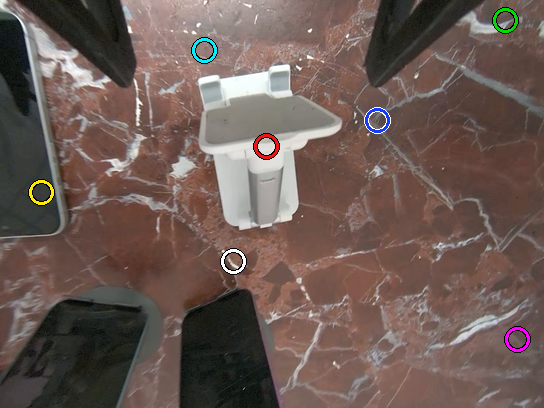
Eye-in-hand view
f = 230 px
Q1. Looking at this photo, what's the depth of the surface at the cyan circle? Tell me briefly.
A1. Somewhere near 0.175 m.

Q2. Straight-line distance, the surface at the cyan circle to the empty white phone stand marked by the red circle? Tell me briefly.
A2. Around 0.124 m, point to point.

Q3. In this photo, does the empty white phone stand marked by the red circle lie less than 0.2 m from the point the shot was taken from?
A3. yes

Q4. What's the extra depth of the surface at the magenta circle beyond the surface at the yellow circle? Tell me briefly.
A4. By about 0.144 m.

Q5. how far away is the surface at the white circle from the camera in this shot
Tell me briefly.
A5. It's roughly 0.219 m from the lens.

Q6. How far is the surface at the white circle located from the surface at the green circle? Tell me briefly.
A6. Somewhere around 0.302 m.

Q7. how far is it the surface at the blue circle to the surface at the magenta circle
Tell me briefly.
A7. Best guess: 0.318 m.

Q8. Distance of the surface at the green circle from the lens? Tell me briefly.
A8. Estimated at 0.216 m.

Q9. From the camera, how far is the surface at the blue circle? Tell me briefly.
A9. I'd estimate 0.214 m.

